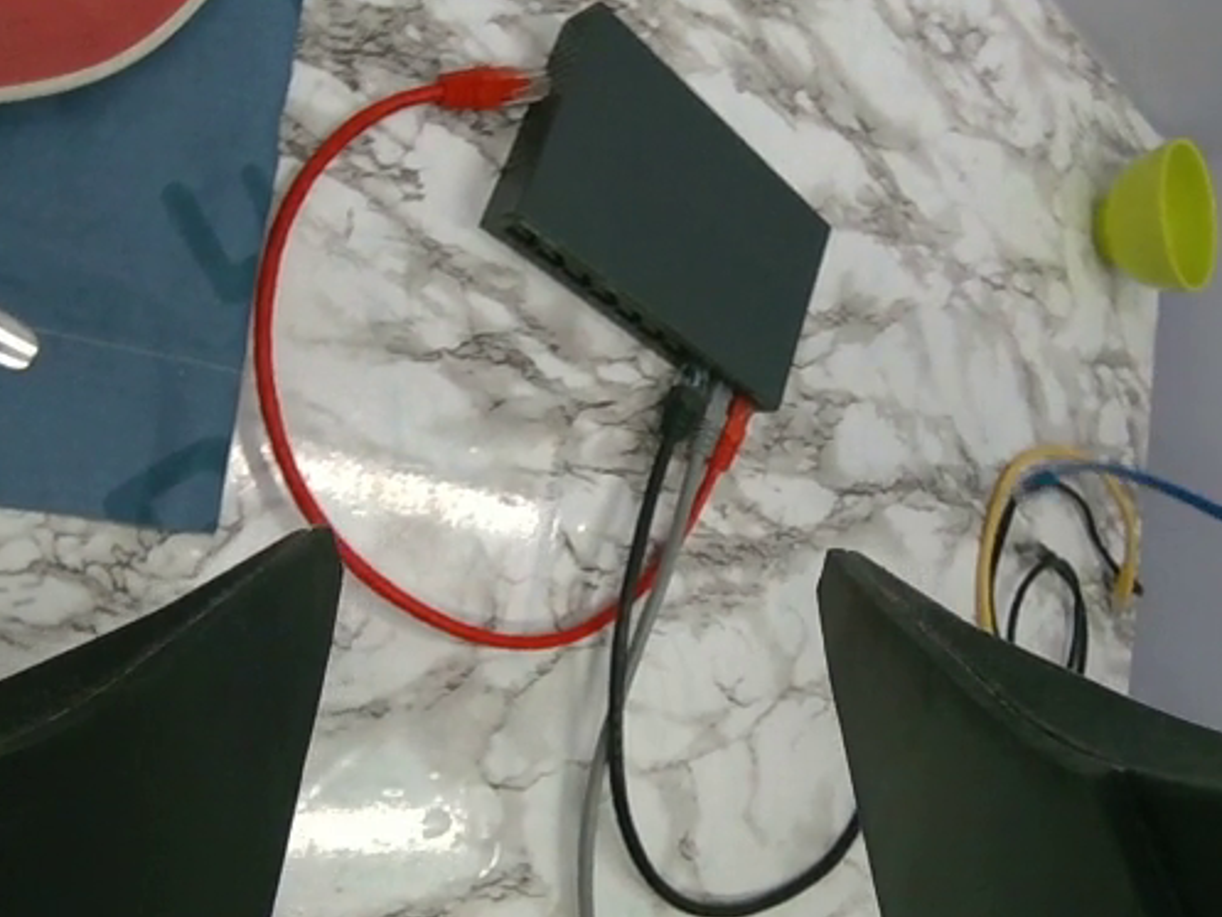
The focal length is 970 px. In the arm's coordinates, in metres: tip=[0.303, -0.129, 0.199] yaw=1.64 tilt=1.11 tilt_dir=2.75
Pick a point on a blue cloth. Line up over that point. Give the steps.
Blue cloth: at (102, 210)
Spot straight below the gripper: (180, 548)
Error right in the image ≈ -0.028 m
Error up in the image ≈ 0.093 m
Image right, in the arm's axes = (cos(yaw), sin(yaw)) = (cos(1.64), sin(1.64)) = (-0.069, 0.998)
Image up, in the arm's axes = (-sin(yaw), cos(yaw)) = (-0.998, -0.069)
Move = error right * image right + error up * image up = -0.028 * (-0.069, 0.998) + 0.093 * (-0.998, -0.069) = (-0.091, -0.034) m
New position = tip + move = (0.303, -0.129) + (-0.091, -0.034) = (0.212, -0.163) m
Length of the move = sqrt((-0.091)^2 + (-0.034)^2) = 0.097 m
Lined up before the move (within 0.02 m)? 0.097 >= 0.02, so no
